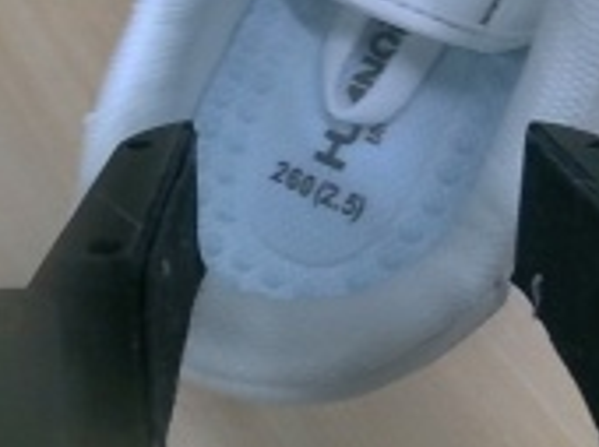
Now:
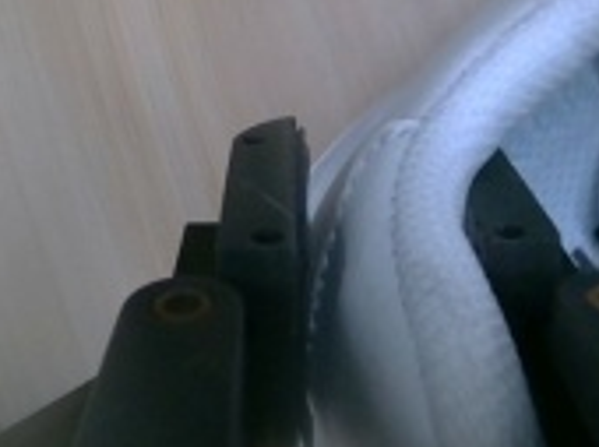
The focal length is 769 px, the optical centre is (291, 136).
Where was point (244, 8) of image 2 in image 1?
out of view
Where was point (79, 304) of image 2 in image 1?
[15, 230]
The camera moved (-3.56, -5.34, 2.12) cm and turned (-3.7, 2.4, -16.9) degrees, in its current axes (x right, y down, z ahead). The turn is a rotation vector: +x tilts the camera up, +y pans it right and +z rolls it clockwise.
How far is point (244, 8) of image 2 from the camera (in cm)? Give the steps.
Same point in image 1: out of view, so can't triangulate
Estimated depth: about 19.1 cm
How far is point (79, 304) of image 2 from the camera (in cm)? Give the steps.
Same point in image 1: (15, 230)
Lens distortion: small
With the camera's turn undone = (15, 230) rotated by (3.7, -2.4, 16.9) degrees = (-29, 92)
Disparity in y = 92 - 304 = -212 px
Pixels from centre = 92 - 136 = -44 px
Depth = (focal length * move down - pixels from centre * move ahead) / disparity = (769 * (-5.34) - (-44) * 2.12) / (-212) = (-4106.46 - (-93.28)) / (-212) = -4013.18 / (-212) = 18.9 cm
